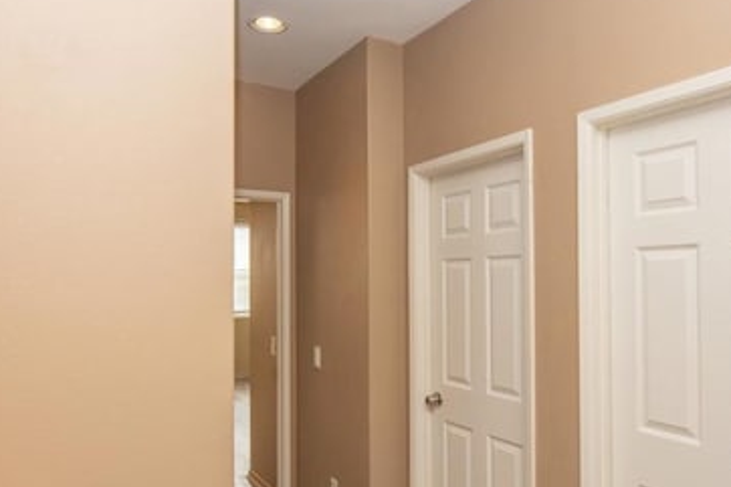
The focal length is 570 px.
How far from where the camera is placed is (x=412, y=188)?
287 centimetres

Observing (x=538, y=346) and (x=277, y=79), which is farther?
(x=277, y=79)

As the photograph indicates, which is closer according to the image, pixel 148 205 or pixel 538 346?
pixel 148 205

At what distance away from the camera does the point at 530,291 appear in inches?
83.7

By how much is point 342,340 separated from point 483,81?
151 cm

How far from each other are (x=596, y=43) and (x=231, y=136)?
1.30 m

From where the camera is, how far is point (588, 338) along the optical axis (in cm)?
189

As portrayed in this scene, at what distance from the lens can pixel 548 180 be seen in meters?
2.08

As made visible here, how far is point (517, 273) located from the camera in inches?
92.8

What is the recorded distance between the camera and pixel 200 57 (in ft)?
4.32

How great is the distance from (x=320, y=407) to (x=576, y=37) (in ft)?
7.74

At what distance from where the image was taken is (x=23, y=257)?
1.17m

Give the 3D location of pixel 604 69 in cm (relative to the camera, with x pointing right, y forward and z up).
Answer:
(80, 188, 57)

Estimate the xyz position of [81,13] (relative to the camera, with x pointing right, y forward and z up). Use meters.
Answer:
(-0.57, 1.23, 0.46)

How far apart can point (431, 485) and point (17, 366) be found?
2177 mm

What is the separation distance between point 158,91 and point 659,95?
1399 mm

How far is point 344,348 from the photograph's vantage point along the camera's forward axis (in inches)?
121

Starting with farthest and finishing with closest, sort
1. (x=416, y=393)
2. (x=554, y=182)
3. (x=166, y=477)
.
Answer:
(x=416, y=393) → (x=554, y=182) → (x=166, y=477)

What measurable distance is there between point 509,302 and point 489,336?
20cm

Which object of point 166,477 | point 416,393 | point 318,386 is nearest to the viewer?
point 166,477

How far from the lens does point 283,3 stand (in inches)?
103

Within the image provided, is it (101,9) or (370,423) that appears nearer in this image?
(101,9)

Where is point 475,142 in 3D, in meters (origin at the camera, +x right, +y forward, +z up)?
(0.48, 2.46, 0.43)
